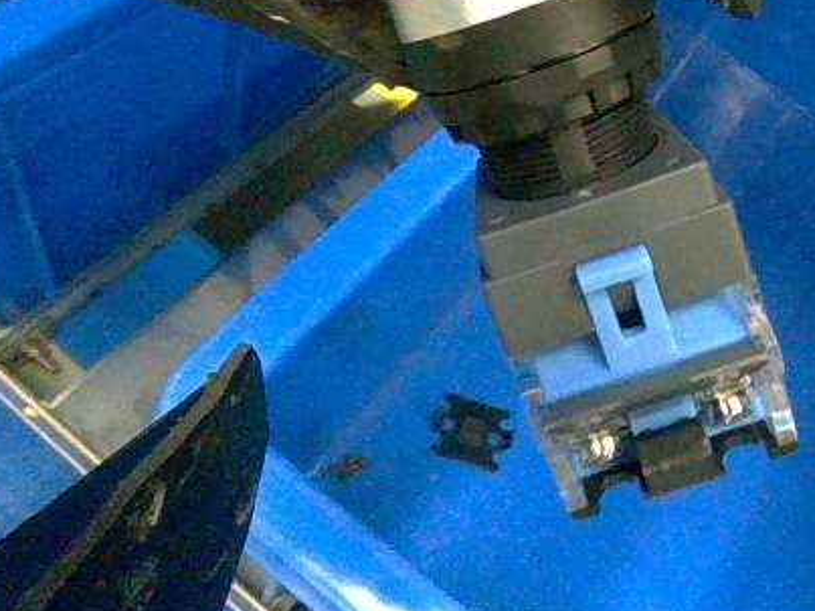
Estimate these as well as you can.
Give the lateral move that would center the gripper on the deep blue crate at (63, 108). [inches] Roughly is fine. Answer: left 6
How far back from the lens is the deep blue crate at (63, 108)? [inches] Roughly is fine. Number only. Answer: 10
